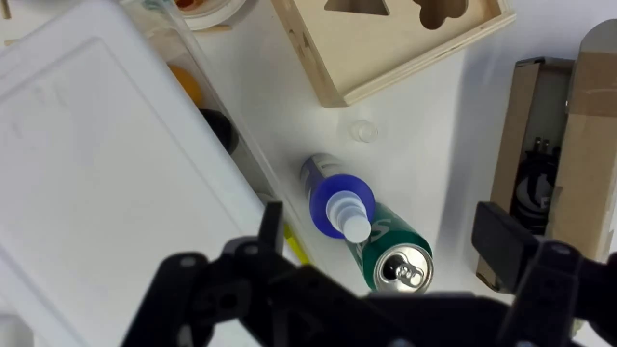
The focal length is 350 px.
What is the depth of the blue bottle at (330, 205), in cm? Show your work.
Real size: about 4.7 cm
Endpoints: (314, 224), (356, 176)
Apparent size = sqrt((356 - 314)^2 + (224 - 176)^2) = 64 px
Distance = focal length * real size / apparent size = 350 * 4.7 / 64 = 25.7 cm
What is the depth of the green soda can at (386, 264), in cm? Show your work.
Real size: about 6.3 cm
Endpoints: (369, 287), (414, 230)
Apparent size = sqrt((414 - 369)^2 + (287 - 230)^2) = 73 px
Distance = focal length * real size / apparent size = 350 * 6.3 / 73 = 30.2 cm
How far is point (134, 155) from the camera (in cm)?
26.1
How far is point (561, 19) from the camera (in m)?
0.403
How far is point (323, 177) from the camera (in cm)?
27.3
